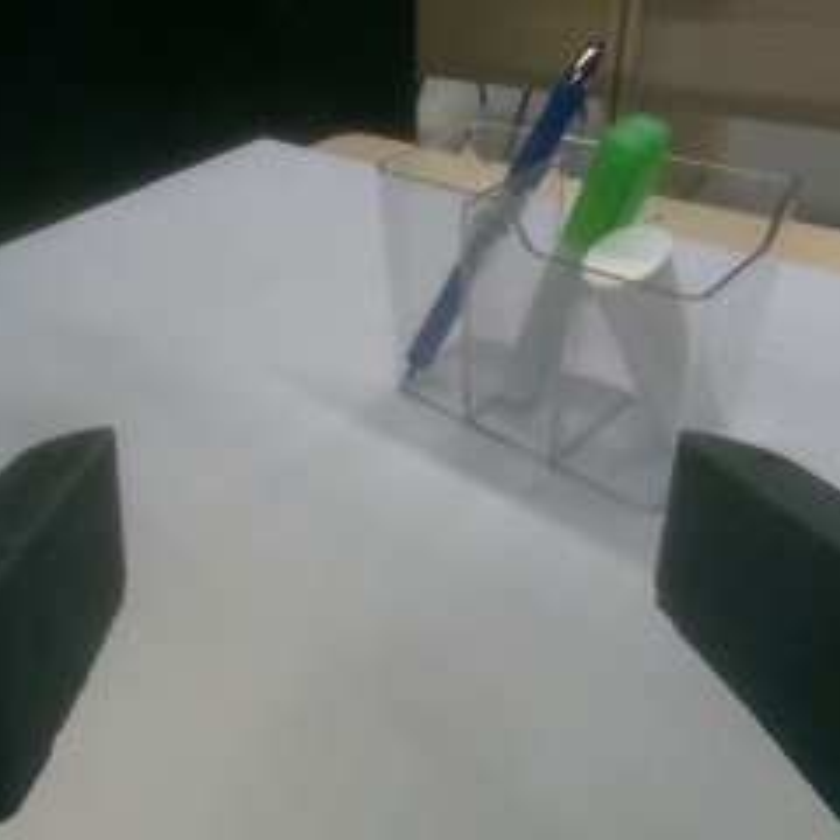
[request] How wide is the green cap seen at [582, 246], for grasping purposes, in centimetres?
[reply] About 1.9 cm across.
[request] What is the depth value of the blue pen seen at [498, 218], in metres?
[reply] Around 0.247 m.
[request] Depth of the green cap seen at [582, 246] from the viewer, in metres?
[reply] I'd estimate 0.251 m.
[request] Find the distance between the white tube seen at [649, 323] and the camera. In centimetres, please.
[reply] Somewhere near 22.4 cm.
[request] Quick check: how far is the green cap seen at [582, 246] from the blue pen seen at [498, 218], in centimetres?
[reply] I'd say 3.0 cm.
